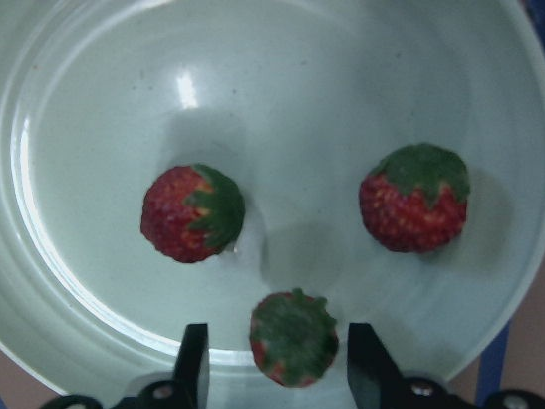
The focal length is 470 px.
The strawberry at pixel x=413, y=195 lies at roughly 129 mm from the camera.
Side to side, the width of the strawberry at pixel x=413, y=195 is about 30 mm.
The distance between the lens and the plate at pixel x=57, y=105 is 144 mm.
The direct distance between the plate at pixel x=57, y=105 and the strawberry at pixel x=413, y=195 works out to 110 mm.
